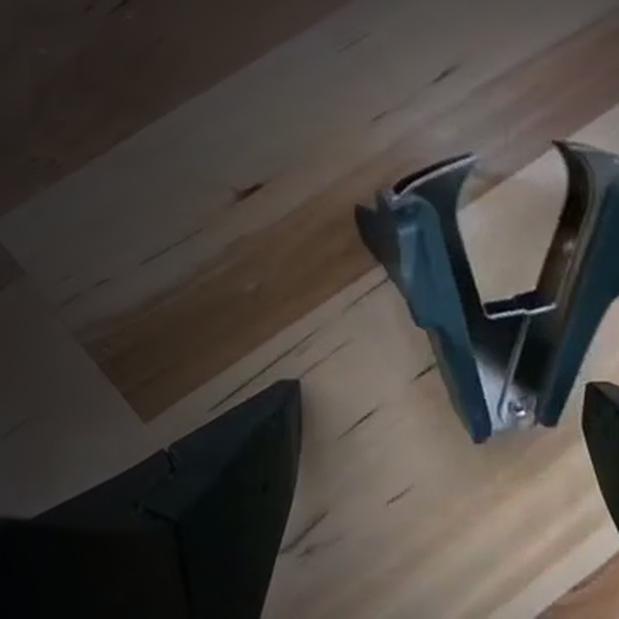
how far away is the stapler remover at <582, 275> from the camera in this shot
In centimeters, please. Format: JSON {"result_cm": 9.7}
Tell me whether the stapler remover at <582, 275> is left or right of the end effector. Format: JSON {"result": "right"}
